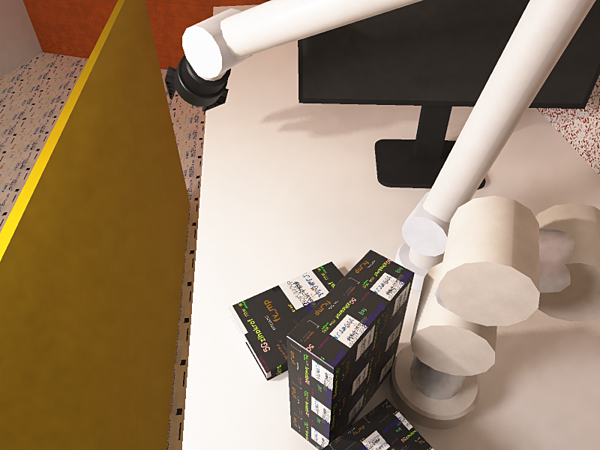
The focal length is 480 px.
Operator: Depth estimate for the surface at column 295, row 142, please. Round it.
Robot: 111 cm
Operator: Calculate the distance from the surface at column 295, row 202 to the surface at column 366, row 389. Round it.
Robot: 44 cm
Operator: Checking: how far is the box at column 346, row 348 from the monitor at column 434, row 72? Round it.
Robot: 62 cm
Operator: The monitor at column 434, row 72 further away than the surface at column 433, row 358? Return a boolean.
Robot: True
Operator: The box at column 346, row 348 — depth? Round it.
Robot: 47 cm
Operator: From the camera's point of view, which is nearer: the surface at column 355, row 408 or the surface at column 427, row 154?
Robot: The surface at column 355, row 408
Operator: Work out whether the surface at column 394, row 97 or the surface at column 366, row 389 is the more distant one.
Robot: The surface at column 394, row 97
